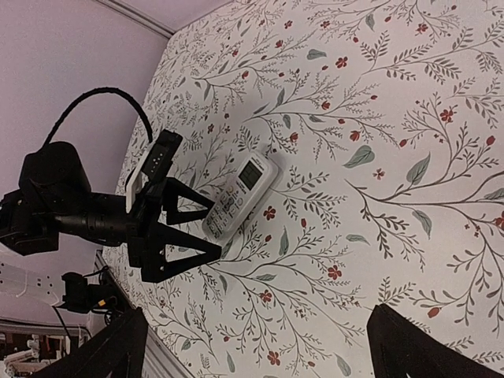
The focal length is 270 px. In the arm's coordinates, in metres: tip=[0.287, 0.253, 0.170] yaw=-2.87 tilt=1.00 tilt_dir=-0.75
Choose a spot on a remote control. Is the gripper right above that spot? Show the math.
Remote control: at (247, 185)
Where the gripper would land: (373, 296)
Gap right in the picture ≈ -0.129 m
Gap up in the picture ≈ 0.136 m
Picture right, in the arm's axes = (cos(yaw), sin(yaw)) = (cos(-2.87), sin(-2.87)) = (-0.963, -0.268)
Picture up, in the arm's axes = (-sin(yaw), cos(yaw)) = (0.268, -0.963)
Move = gap right × picture right + gap up × picture up = -0.129 × (-0.963, -0.268) + 0.136 × (0.268, -0.963) = (0.161, -0.096) m
Target = tip + move = (0.287, 0.253) + (0.161, -0.096) = (0.448, 0.157) m
Length of the move = √(0.161² + (-0.096)²) = 0.187 m
Lined up (within 0.02 m)? 0.187 ≥ 0.02, so no
